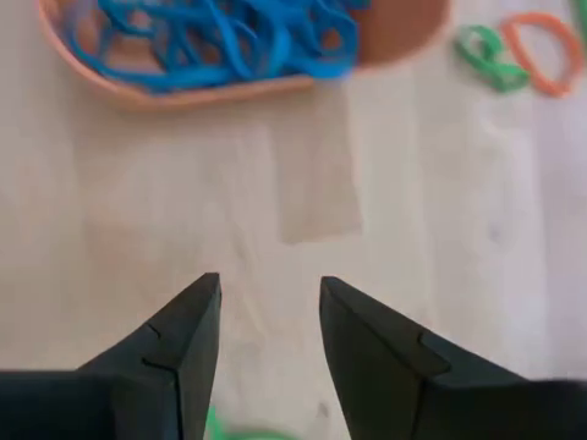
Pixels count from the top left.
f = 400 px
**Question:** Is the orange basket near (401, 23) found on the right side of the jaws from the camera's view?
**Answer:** yes

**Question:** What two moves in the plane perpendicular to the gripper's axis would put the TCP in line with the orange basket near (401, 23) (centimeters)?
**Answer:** 6.2 right, then 7.7 up

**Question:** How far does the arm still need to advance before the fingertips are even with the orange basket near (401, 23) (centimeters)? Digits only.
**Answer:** 9.7

